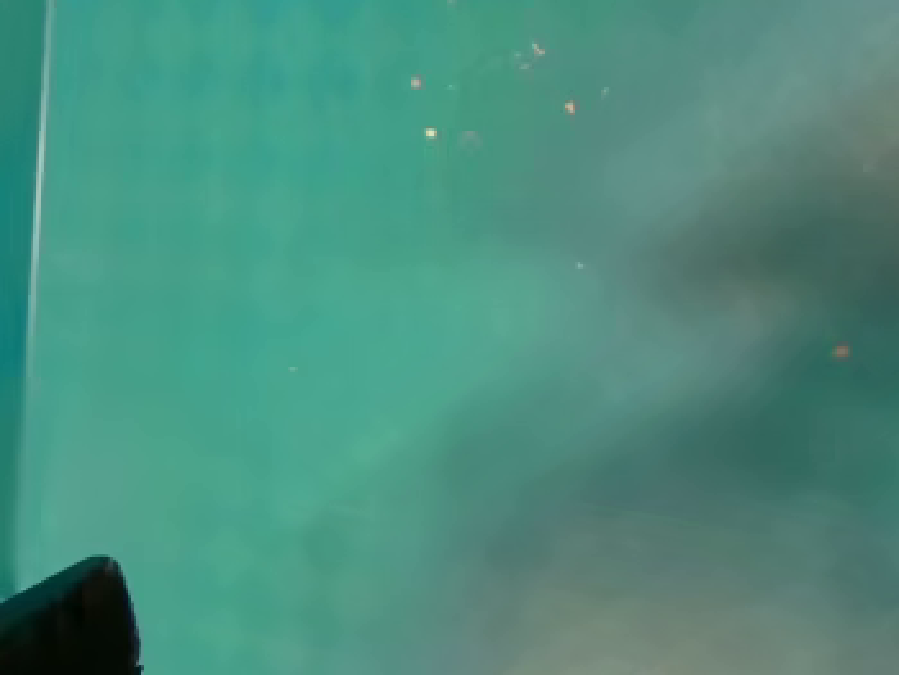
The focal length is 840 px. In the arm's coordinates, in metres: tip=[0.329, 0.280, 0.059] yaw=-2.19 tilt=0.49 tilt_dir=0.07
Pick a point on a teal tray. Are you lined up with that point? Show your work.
Teal tray: at (484, 75)
Going straight down, the gripper lands at: (639, 471)
Error right in the picture ≈ -0.033 m
Error up in the picture ≈ 0.075 m
Picture right, in the arm's axes = (cos(yaw), sin(yaw)) = (cos(-2.19), sin(-2.19)) = (-0.580, -0.814)
Picture up, in the arm's axes = (-sin(yaw), cos(yaw)) = (0.814, -0.580)
Move = error right · picture right + error up · picture up = -0.033 · (-0.580, -0.814) + 0.075 · (0.814, -0.580) = (0.080, -0.017) m
Target = tip + move = (0.329, 0.280) + (0.080, -0.017) = (0.409, 0.263) m
Distance to move = √(0.080² + (-0.017)²) = 0.082 m
Lined up (within 0.02 m)? 0.082 ≥ 0.02, so no
